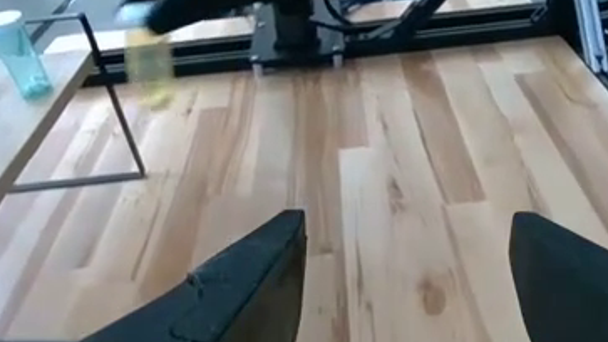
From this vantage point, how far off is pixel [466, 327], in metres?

0.382 metres

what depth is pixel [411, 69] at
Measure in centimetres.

67.5 centimetres

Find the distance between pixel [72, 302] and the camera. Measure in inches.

18.2 inches

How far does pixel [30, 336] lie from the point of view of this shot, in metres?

0.445 metres

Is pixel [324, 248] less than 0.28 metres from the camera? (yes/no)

no

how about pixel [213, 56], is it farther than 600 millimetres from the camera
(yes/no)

yes

